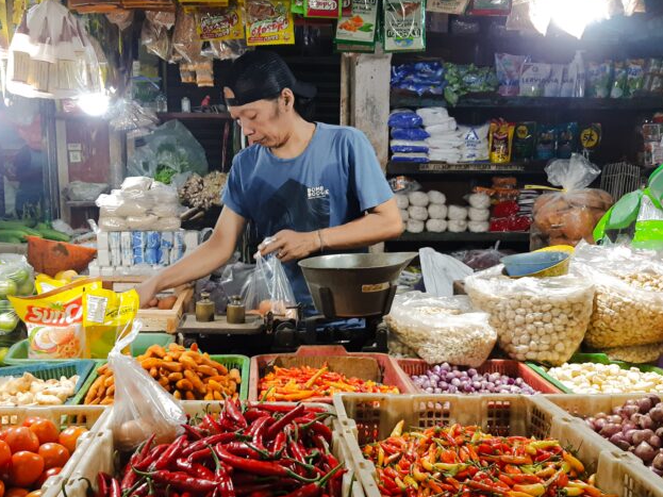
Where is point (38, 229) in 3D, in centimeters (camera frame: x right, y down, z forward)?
(-275, -18, 552)

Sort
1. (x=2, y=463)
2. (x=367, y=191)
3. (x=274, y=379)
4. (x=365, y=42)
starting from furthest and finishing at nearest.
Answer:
(x=365, y=42)
(x=367, y=191)
(x=274, y=379)
(x=2, y=463)

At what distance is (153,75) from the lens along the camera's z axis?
580cm

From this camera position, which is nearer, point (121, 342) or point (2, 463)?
point (2, 463)

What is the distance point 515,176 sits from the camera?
566cm

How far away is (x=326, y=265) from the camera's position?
238 cm

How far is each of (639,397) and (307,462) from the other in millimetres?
1219

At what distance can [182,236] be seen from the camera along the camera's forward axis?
449cm

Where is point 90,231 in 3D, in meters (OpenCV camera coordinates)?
(-2.52, -0.18, 6.17)

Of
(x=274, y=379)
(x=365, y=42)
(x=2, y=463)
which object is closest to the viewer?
(x=2, y=463)

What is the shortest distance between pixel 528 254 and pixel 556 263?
193 millimetres

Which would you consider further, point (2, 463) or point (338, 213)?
point (338, 213)

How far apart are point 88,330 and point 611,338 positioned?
2398 millimetres

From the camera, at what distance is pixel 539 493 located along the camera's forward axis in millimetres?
1536

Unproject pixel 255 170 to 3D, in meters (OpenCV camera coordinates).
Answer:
(-0.42, -0.43, 3.29)

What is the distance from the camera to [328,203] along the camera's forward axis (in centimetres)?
321

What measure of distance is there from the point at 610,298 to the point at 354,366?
1.17 m

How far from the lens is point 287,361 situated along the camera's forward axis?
251cm

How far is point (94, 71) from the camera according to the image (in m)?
3.80

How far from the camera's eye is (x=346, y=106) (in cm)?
486

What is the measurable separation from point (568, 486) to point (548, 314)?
3.47 ft

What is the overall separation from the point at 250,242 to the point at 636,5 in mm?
3481

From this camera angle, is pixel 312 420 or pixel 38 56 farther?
pixel 38 56
